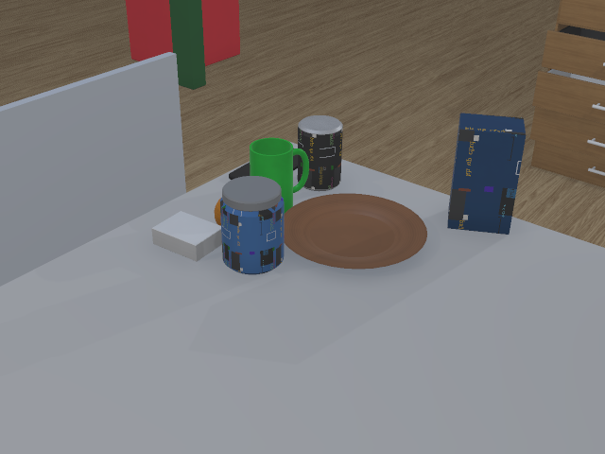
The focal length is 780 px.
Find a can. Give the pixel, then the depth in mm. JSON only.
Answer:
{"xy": [320, 151], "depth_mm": 1265}

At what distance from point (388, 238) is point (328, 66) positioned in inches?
111.39

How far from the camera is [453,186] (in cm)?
116.7

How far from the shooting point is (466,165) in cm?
114.6

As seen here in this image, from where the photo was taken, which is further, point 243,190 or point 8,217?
point 8,217

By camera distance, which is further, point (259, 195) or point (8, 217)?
point (8, 217)

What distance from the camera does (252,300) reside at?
1035 mm

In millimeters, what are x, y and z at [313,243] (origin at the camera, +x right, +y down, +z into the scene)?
(16, 25, 1152)

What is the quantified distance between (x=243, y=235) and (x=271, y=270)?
74 millimetres

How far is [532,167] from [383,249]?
1.930m

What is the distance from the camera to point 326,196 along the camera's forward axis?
4.130 feet

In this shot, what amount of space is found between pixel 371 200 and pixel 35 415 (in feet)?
2.050

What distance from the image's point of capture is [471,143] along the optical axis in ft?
3.700

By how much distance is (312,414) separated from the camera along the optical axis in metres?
0.852

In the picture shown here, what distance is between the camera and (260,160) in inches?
46.00

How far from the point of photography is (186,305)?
3.359 ft

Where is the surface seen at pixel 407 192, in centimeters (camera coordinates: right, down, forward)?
(17.7, -5.8, 130.7)

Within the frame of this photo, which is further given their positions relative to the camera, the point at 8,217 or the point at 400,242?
the point at 8,217
